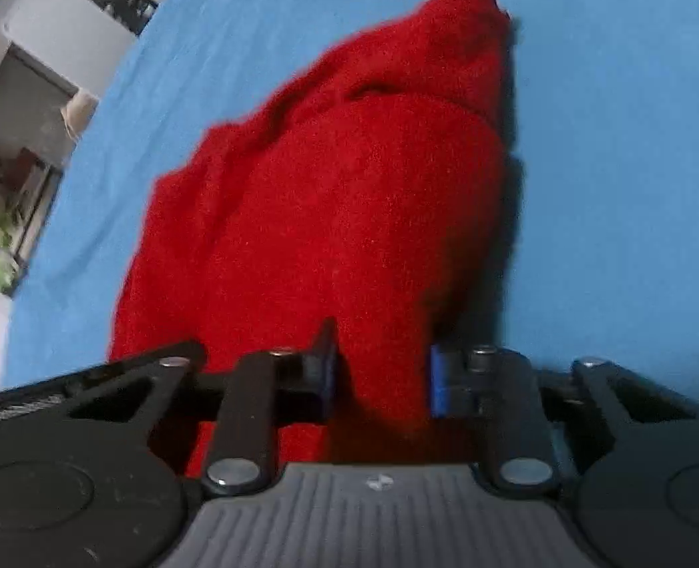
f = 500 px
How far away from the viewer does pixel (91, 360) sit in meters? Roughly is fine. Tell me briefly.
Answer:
The camera sees pixel (91, 360) at a depth of 0.34 metres.
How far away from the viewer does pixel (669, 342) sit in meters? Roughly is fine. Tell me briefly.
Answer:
The camera sees pixel (669, 342) at a depth of 0.12 metres.
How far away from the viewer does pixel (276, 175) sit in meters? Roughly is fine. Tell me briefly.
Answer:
The camera sees pixel (276, 175) at a depth of 0.18 metres.
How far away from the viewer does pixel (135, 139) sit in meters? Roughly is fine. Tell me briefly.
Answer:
The camera sees pixel (135, 139) at a depth of 0.47 metres.
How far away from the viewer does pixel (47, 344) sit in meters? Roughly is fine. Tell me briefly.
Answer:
The camera sees pixel (47, 344) at a depth of 0.42 metres.
